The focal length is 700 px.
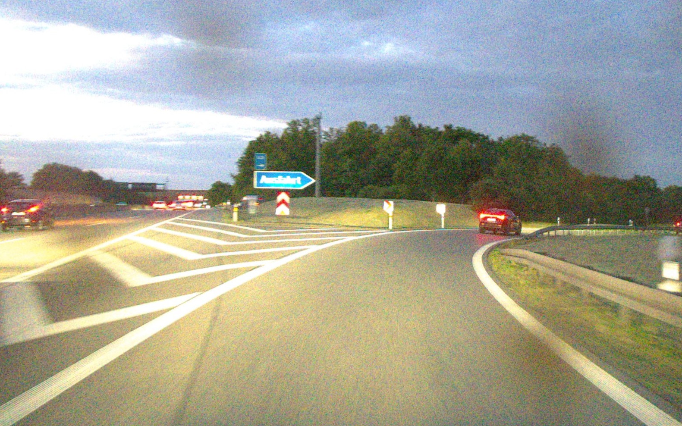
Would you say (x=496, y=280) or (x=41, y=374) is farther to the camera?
(x=496, y=280)

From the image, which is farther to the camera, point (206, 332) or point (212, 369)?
point (206, 332)

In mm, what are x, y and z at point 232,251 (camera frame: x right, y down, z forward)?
(-2923, 981, 18921)

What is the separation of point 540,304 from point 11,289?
28.3 feet

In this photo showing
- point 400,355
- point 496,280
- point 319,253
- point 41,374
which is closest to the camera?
point 41,374

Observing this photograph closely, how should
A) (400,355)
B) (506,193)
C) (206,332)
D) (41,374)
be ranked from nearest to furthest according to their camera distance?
(41,374)
(400,355)
(206,332)
(506,193)

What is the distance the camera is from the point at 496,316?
977 cm

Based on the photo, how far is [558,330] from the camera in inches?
352

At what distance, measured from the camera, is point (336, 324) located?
28.3 ft

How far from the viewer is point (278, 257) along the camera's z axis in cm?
1720

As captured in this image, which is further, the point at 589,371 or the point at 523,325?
the point at 523,325

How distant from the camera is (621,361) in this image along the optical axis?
7.21 m

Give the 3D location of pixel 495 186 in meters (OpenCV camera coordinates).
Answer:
(15.32, -2.48, 68.69)

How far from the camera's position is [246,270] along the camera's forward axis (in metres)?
14.2

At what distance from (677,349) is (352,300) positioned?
4.76 metres

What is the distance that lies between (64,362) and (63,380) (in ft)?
1.96

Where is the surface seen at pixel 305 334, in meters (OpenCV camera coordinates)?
(-0.40, 1.31, 7.96)

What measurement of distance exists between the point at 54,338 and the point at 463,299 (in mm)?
6386

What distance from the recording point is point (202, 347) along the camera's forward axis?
7.06m

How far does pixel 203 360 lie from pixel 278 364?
692mm

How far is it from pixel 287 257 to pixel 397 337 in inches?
381

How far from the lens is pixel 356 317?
9.23 metres

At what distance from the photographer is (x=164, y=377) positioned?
19.4 ft
